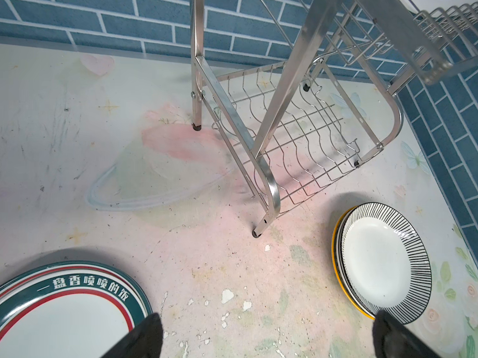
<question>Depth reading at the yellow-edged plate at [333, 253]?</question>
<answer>15.0 in</answer>
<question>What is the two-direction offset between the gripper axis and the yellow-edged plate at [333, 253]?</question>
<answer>4.6 in to the right; 6.9 in down</answer>
